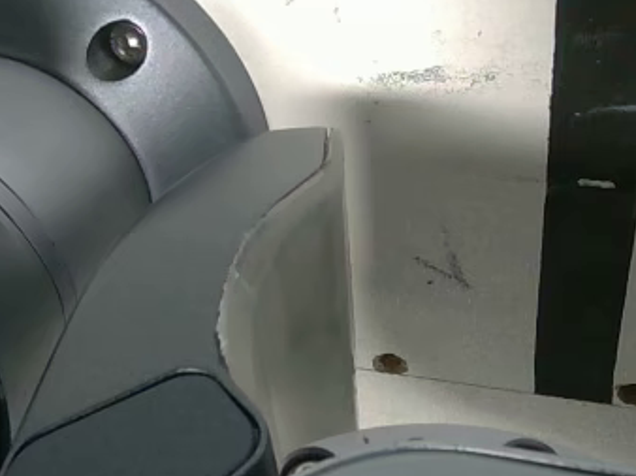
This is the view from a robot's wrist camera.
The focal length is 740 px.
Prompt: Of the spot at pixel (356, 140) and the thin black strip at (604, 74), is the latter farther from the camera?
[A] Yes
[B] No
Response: [B] No

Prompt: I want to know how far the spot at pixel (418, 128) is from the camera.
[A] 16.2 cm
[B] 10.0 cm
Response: [A] 16.2 cm

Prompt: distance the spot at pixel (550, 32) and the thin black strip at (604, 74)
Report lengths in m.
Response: 0.014 m.

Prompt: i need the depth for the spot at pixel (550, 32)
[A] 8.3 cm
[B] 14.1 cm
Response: [B] 14.1 cm

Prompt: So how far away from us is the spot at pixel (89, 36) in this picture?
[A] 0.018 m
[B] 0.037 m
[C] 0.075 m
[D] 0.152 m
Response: [D] 0.152 m

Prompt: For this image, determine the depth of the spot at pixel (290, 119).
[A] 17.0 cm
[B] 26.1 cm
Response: [A] 17.0 cm

